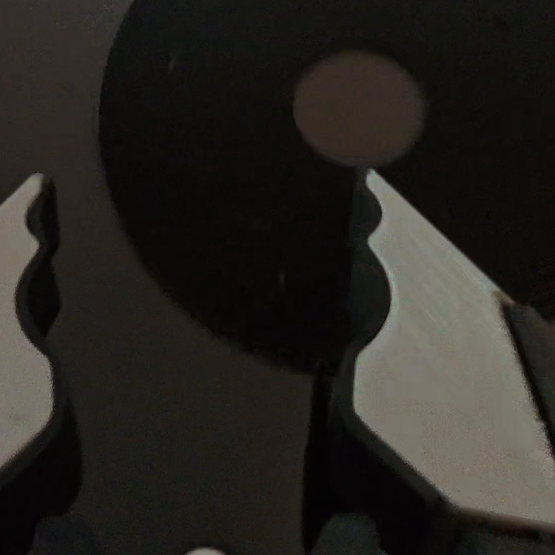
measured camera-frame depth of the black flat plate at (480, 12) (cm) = 17
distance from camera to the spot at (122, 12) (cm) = 17
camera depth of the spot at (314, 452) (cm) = 15
